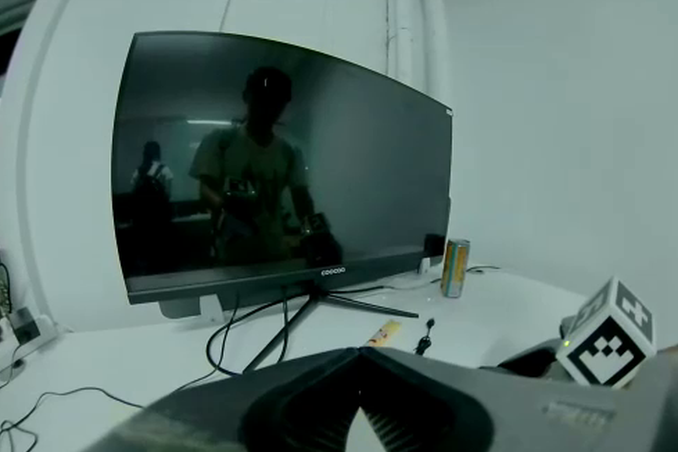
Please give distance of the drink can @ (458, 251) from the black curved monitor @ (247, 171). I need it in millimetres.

444 millimeters

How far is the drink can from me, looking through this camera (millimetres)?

448 millimeters

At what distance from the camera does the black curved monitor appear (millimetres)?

249 millimeters

